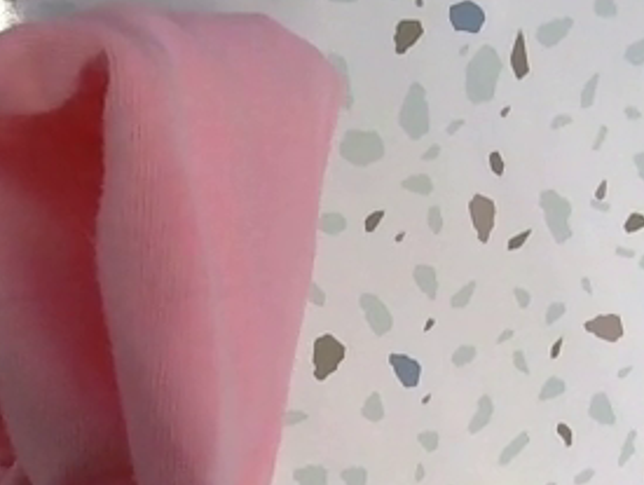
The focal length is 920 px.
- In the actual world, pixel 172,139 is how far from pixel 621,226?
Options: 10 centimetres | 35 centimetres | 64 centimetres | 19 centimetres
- 35 centimetres
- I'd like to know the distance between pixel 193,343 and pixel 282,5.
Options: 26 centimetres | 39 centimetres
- 26 centimetres
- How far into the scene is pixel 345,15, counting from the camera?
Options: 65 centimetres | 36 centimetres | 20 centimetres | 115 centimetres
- 36 centimetres
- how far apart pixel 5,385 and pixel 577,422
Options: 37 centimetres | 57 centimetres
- 37 centimetres
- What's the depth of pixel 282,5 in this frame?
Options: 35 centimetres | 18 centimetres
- 35 centimetres
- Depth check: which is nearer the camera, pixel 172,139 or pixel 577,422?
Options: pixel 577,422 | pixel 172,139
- pixel 172,139
